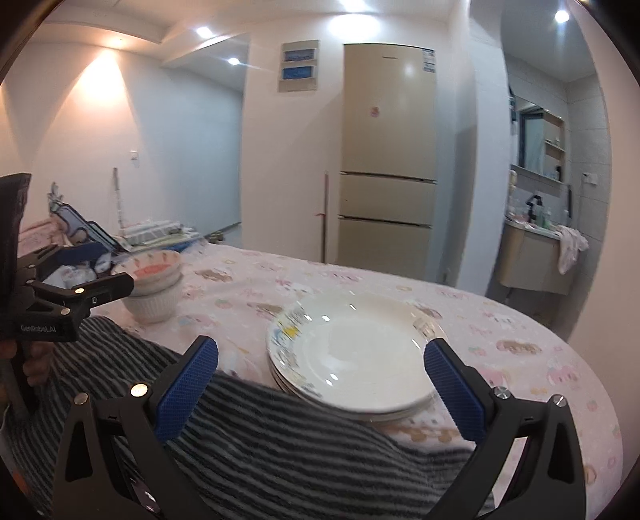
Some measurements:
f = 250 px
Prompt: Where along the depth axis is the surface at <330, 233>, counting from the camera? Tell me briefly.
Response: 163.2cm.

Prompt: i need the depth for the grey striped towel at <280, 448>
Tell me briefly.
Response: Estimated at 12.6cm.

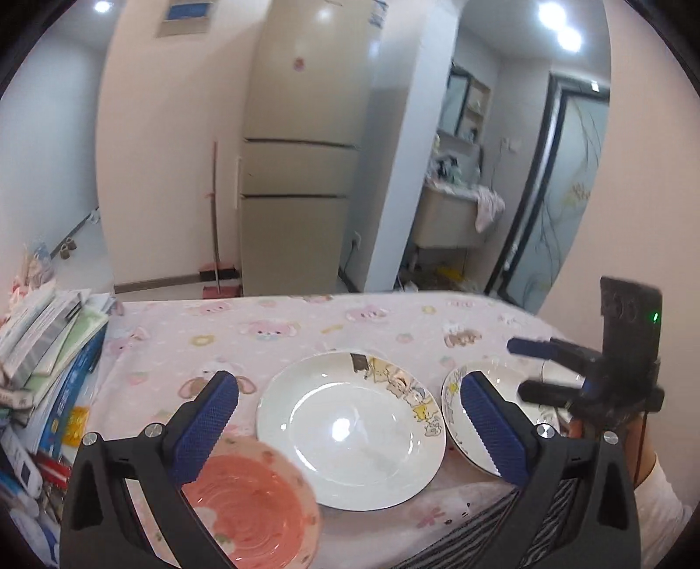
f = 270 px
Prompt: Where along the depth axis is the pink-clothed worktop at <371, 319>, counting from the camera? Tell me briefly.
Response: 47.2cm.

Prompt: i need the depth for the surface at <285, 356>
Tell me briefly.
Response: Estimated at 36.5cm.

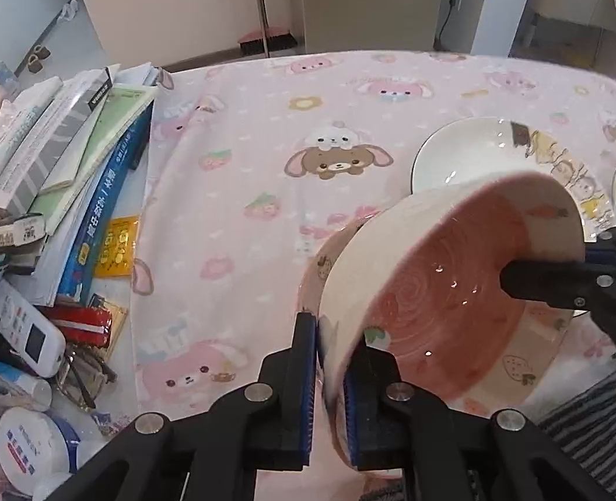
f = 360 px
Prompt: Where along the depth axis is the counter at <241, 162>, counting from the camera? Tell me briefly.
Response: 33.2cm.

Prompt: i need the depth for the surface at <235, 250>
Tell me briefly.
Response: Estimated at 28.7cm.

